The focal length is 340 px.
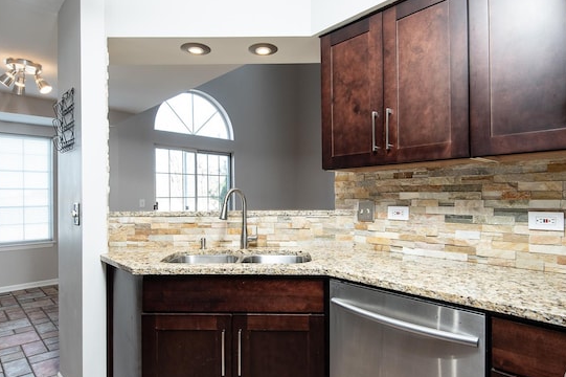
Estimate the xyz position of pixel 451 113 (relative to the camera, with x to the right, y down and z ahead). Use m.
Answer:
(0.69, -0.31, 1.43)

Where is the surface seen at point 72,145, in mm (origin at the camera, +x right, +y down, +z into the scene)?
(-1228, -252, 1994)

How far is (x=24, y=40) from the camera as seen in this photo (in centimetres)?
276

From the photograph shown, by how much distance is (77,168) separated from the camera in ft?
6.31

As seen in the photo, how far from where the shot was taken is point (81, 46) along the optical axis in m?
1.89

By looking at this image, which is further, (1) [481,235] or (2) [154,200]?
(2) [154,200]

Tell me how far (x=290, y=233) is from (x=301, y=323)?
2.28 ft

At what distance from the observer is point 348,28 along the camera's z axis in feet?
5.89

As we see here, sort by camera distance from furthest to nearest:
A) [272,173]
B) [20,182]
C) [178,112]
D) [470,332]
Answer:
[272,173] → [178,112] → [20,182] → [470,332]

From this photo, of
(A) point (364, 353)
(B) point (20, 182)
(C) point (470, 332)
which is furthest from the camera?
(B) point (20, 182)

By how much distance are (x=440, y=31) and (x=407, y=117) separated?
1.20 ft

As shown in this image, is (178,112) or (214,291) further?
(178,112)

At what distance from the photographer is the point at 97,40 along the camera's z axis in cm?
193

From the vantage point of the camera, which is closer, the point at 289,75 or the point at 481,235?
the point at 481,235

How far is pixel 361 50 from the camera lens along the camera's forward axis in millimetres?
1730

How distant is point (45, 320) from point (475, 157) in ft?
13.2

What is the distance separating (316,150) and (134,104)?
3993mm

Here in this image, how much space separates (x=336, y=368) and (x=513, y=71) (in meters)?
1.36

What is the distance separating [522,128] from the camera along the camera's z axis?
1.26 meters

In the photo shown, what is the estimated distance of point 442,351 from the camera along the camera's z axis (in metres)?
1.17

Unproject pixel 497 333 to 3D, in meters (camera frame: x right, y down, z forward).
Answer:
(0.66, 0.45, 1.06)

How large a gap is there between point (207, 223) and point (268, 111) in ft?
18.1

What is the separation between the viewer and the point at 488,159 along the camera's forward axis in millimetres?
1457
